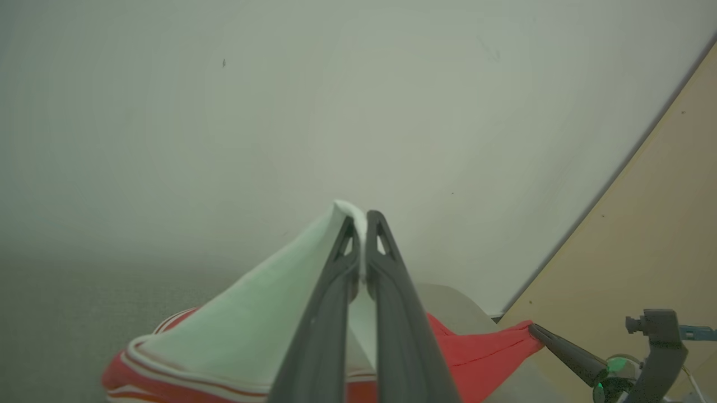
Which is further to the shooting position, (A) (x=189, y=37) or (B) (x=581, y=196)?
(B) (x=581, y=196)

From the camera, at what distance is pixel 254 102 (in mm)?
398

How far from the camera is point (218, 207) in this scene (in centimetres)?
44.7

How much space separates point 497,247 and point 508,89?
516 millimetres

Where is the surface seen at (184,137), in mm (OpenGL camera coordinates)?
(-242, 107, -376)

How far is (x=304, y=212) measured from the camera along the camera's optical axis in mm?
529

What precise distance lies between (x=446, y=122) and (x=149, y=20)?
0.496 meters

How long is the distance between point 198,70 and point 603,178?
121.5 cm

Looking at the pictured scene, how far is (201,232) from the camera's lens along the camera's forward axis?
45.3 centimetres

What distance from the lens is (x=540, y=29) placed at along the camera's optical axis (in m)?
0.527

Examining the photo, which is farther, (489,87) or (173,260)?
(489,87)

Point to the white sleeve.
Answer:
(264,324)

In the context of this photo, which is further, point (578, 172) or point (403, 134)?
point (578, 172)

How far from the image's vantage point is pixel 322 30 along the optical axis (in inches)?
15.22

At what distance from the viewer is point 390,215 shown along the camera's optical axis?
625 mm

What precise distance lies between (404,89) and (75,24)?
444 mm

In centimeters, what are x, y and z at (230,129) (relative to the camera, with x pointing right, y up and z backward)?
(-18.8, 12.5, -39.9)

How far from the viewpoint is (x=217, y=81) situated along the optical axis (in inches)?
14.31
